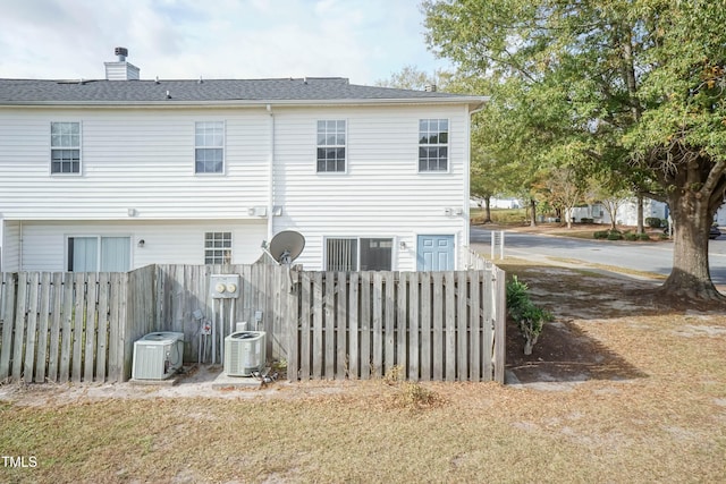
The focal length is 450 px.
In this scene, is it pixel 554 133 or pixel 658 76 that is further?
pixel 554 133

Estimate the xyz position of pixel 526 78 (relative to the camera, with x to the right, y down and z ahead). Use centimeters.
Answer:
(491, -489, 1348)

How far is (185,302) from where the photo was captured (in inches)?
290

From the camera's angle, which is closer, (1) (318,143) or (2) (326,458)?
(2) (326,458)

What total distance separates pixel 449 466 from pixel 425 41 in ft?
48.5

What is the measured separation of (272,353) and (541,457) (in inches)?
172

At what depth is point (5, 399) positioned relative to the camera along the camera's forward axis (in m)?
5.75

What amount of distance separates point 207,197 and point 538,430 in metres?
9.81

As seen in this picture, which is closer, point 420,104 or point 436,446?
point 436,446

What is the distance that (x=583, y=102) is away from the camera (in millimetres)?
11344

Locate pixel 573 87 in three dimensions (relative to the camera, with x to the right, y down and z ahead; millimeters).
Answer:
(5292, -3880, 11320)

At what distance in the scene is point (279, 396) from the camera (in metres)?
6.02

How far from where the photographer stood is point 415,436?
15.9 ft

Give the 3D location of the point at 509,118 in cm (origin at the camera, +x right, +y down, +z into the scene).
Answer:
(408, -344, 1252)

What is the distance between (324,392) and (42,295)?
427 centimetres

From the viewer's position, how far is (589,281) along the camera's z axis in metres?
16.3

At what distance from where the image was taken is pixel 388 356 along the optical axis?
21.8 feet

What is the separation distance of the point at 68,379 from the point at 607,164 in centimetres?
1342

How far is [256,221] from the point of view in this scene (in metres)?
12.4

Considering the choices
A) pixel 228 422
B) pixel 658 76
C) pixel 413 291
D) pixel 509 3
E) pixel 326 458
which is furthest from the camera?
pixel 509 3

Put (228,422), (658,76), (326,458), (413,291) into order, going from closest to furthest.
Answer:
(326,458)
(228,422)
(413,291)
(658,76)

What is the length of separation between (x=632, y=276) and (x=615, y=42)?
32.6 ft

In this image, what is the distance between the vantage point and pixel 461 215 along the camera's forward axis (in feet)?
38.7
